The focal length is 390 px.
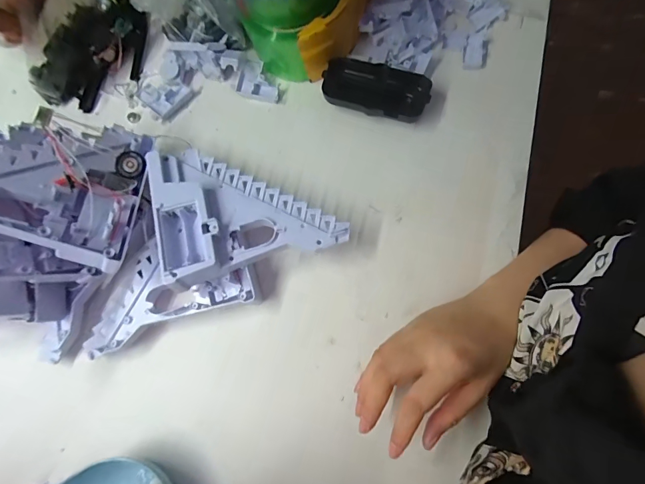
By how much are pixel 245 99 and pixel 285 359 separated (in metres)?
0.276

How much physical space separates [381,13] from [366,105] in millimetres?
112

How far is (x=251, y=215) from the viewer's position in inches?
14.04

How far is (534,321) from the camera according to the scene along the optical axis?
0.272 meters

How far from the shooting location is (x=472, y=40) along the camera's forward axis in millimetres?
411

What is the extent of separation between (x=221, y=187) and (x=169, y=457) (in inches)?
9.41

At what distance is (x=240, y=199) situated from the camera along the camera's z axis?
1.198 feet

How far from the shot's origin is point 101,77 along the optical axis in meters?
0.446

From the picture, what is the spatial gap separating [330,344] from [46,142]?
0.972 feet

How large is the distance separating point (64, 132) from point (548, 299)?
42.2cm

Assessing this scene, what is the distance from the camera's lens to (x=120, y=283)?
38.5 centimetres

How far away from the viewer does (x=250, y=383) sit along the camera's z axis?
35.5 cm

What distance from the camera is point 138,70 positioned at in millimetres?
461

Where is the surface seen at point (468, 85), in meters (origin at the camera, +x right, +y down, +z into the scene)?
(0.163, -0.174, 0.413)

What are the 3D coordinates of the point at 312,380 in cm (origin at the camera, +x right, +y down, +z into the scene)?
(-0.7, 12.5, 35.1)

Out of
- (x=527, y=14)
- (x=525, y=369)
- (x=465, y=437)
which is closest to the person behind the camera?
(x=525, y=369)

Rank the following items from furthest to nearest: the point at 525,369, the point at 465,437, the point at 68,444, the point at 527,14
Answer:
the point at 527,14 > the point at 68,444 > the point at 465,437 > the point at 525,369

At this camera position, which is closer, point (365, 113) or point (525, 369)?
point (525, 369)

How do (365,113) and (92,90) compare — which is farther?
(92,90)

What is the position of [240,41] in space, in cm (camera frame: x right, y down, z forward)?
(-8.7, -21.7, 43.1)

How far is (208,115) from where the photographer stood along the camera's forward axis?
0.437 m

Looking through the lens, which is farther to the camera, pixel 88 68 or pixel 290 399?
pixel 88 68

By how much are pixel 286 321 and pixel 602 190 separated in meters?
0.337
